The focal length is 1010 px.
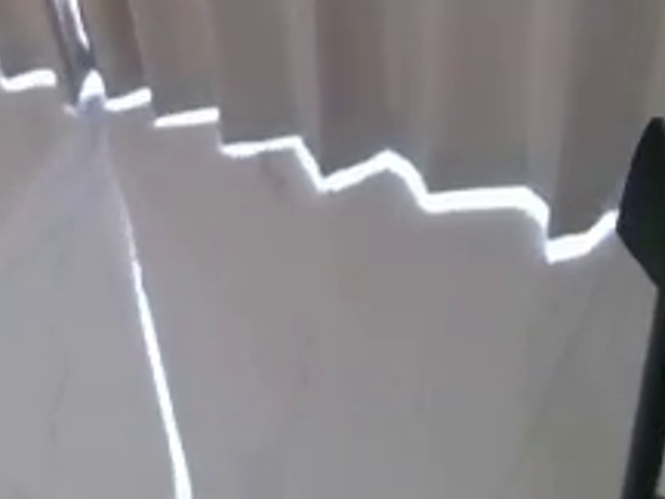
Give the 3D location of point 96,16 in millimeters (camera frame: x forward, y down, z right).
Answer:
(1649, -396, -402)

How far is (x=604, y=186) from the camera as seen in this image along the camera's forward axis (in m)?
1.47

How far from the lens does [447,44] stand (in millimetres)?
1478

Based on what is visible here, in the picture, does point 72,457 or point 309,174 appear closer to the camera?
point 72,457

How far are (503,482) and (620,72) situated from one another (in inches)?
23.08

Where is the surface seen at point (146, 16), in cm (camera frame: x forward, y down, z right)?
(160.3, -38.2, -30.8)

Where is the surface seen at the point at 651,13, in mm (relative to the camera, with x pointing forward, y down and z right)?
(1369, -310, 409)

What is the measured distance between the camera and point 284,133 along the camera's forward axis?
1652 mm

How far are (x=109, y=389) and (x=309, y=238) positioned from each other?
37.8cm

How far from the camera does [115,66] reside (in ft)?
5.61

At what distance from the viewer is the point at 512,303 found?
137.8cm

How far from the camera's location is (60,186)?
1.57m

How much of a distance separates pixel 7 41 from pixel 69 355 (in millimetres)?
729

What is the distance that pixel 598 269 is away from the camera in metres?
1.42

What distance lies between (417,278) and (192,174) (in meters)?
0.41

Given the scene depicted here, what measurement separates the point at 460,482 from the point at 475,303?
0.900 feet

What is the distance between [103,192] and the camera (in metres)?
1.56

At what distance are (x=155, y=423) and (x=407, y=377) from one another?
320mm

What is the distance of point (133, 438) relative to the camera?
122.4 centimetres

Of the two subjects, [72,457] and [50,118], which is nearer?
[72,457]
